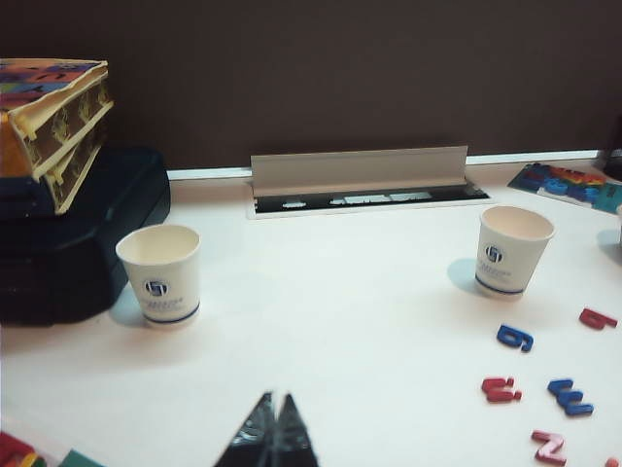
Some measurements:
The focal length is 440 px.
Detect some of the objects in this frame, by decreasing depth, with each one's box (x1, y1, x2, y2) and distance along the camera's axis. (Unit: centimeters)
1. colorful card: [508, 162, 622, 214]; 71.0 cm
2. red plastic letter: [579, 308, 617, 330]; 45.8 cm
3. white paper cup: [116, 225, 200, 326]; 44.1 cm
4. white paper cup: [475, 206, 555, 300]; 43.3 cm
5. blue plastic letter: [497, 325, 534, 352]; 43.2 cm
6. black case: [0, 148, 170, 325]; 40.9 cm
7. red plastic letter: [482, 377, 522, 402]; 36.9 cm

